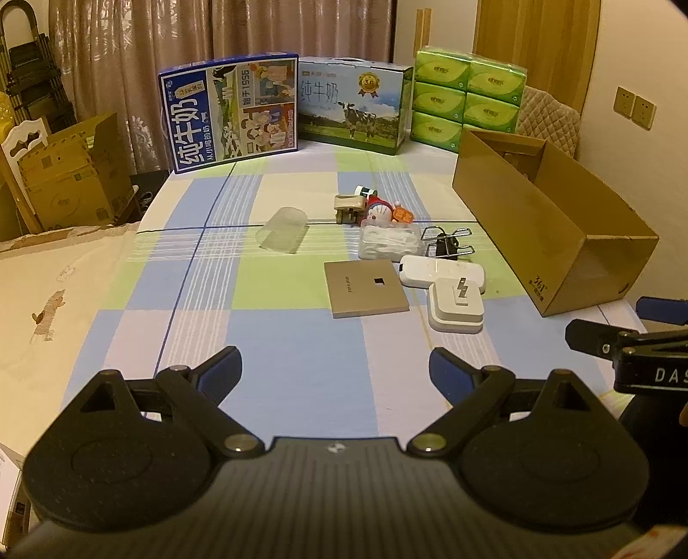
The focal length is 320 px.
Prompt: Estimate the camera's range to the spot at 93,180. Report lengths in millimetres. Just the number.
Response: 898

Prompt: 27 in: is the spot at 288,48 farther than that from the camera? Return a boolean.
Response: true

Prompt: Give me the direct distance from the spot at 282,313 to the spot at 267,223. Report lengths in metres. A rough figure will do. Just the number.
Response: 0.15

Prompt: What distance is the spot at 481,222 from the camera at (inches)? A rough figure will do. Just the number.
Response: 20

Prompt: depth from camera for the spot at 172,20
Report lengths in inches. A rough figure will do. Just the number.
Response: 42

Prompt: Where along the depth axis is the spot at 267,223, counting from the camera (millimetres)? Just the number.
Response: 451

